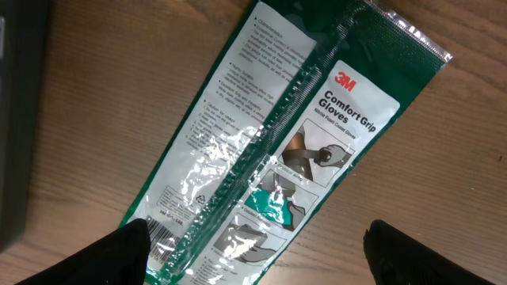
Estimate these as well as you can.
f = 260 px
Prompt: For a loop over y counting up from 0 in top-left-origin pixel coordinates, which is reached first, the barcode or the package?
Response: the package

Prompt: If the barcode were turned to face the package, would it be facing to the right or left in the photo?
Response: right

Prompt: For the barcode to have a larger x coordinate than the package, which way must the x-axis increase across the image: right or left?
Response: left

